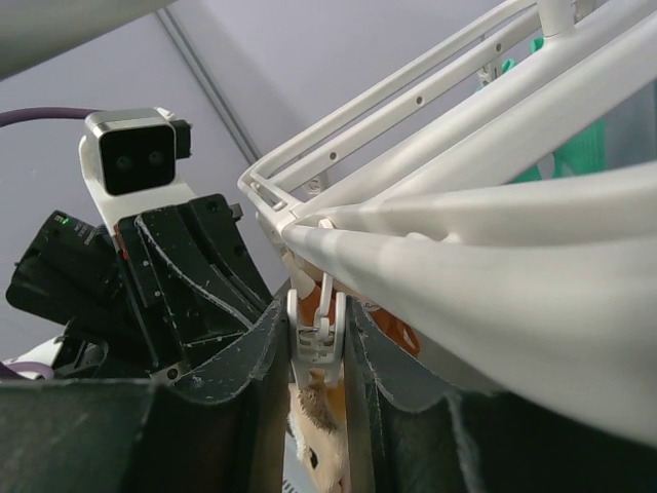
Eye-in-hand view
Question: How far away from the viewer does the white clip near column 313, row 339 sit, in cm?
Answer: I'd estimate 12.8 cm.

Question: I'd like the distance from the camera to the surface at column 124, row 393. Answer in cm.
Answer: About 3.3 cm from the camera.

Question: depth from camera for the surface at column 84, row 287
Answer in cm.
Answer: Depth: 27.2 cm.

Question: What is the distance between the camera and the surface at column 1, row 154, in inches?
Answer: Roughly 25.8 in.

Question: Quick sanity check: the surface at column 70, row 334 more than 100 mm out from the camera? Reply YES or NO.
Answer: YES

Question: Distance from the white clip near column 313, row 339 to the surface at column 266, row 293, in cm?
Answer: Around 8.4 cm.

